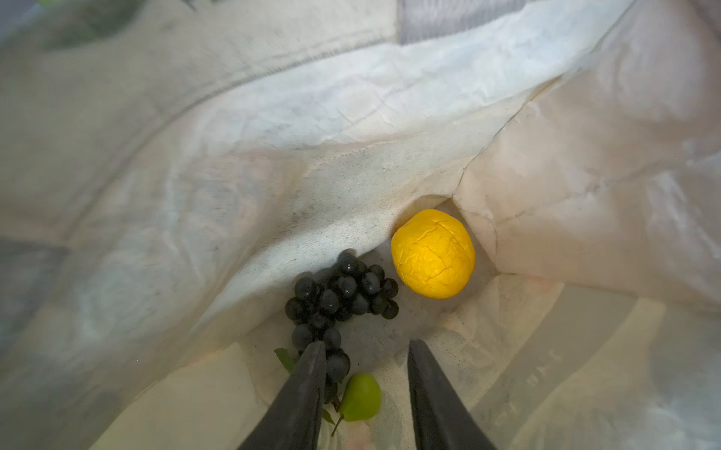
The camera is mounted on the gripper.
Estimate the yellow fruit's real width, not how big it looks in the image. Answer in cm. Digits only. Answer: 6.7
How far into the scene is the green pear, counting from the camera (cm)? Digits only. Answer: 21.5
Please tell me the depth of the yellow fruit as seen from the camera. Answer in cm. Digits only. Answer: 20.1
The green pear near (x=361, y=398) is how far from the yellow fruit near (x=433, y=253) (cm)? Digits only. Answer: 13.2
